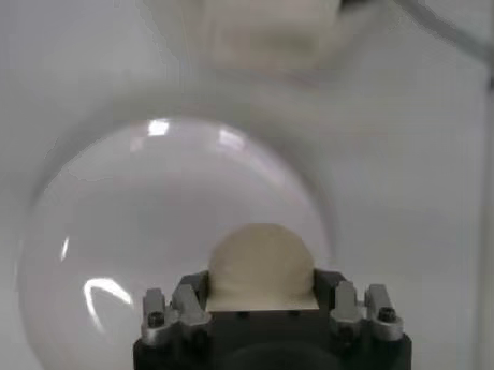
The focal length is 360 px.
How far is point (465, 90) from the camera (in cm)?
43.2
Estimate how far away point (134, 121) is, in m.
0.385
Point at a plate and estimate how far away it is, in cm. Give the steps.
Pixel: (122, 232)
Endpoints: (25, 326), (278, 158)
Size in the image = sqrt((278 - 25)**2 + (326 - 158)**2) = 304 px
Physical size ~ 30.3 cm
Depth = focal length * physical size / size in the image = 360 * 30.3 / 304 = 35.9 cm
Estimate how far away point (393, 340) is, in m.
0.148
